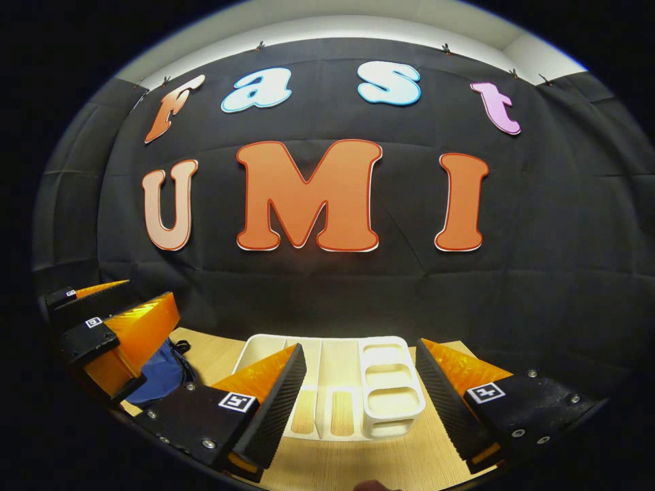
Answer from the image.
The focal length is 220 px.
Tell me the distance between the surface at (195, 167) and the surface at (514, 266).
Approximately 40.9 inches.

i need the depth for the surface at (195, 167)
Approximately 20.0 inches.

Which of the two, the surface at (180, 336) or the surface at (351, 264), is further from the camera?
The surface at (180, 336).

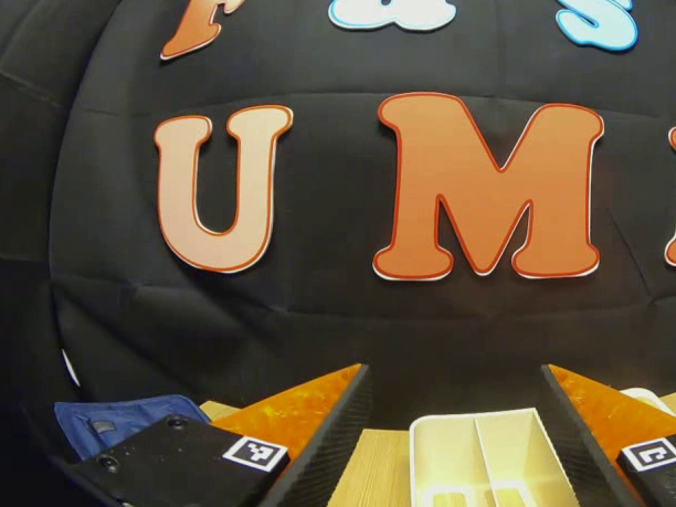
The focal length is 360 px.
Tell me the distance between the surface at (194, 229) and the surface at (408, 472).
Approximately 23.9 inches.

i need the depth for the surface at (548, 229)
Approximately 18.6 inches.

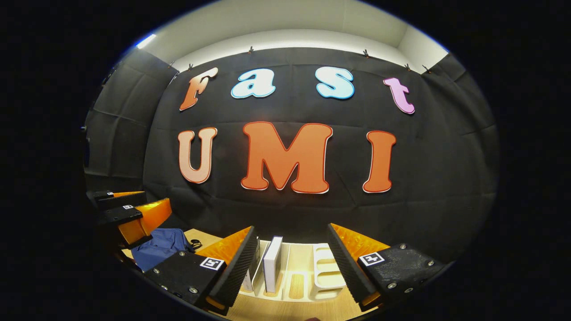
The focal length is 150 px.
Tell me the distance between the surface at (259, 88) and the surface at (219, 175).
Approximately 19.9 inches.

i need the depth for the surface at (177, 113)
Approximately 24.7 inches.

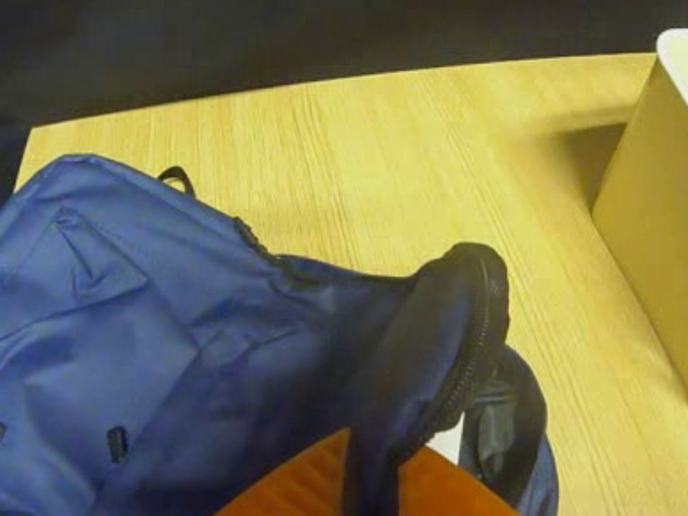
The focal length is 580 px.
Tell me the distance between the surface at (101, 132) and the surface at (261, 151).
Approximately 6.7 inches.

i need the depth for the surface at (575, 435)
Approximately 14.4 inches.

